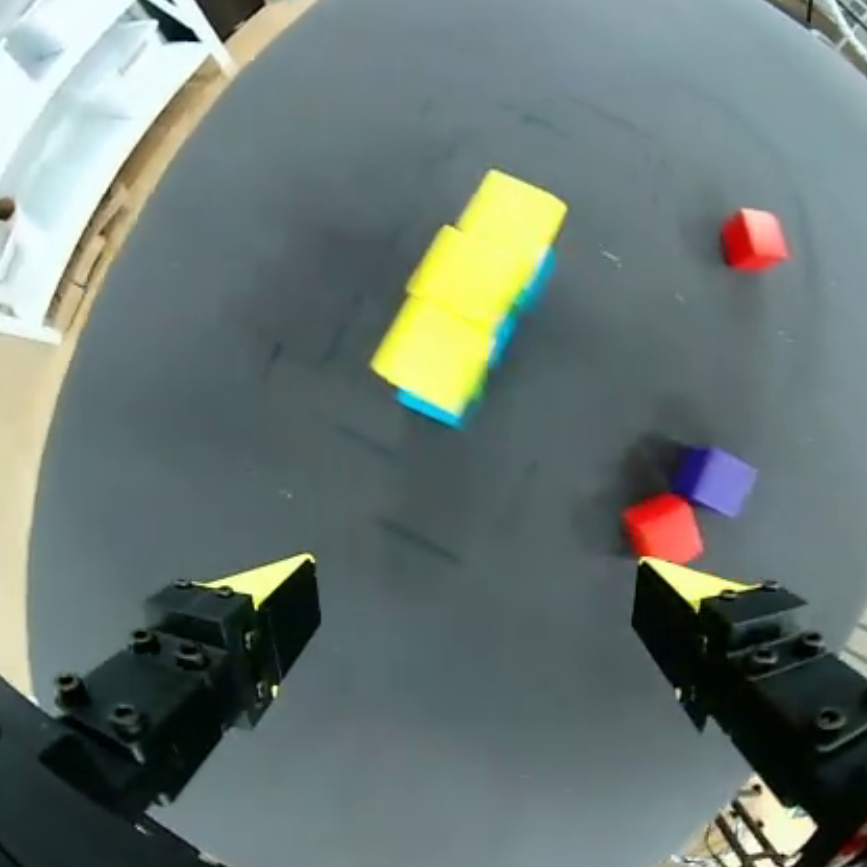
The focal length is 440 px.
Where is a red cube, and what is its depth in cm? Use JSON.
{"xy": [659, 524], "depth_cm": 20.4}
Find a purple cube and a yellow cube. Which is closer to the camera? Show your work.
Purple cube: at (711, 476), depth ~ 20.5 cm
Yellow cube: at (434, 353), depth ~ 14.9 cm
Comparison: 14.9 < 20.5
Answer: yellow cube
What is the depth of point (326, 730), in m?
0.22
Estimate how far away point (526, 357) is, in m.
0.24
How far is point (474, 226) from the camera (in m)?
0.15
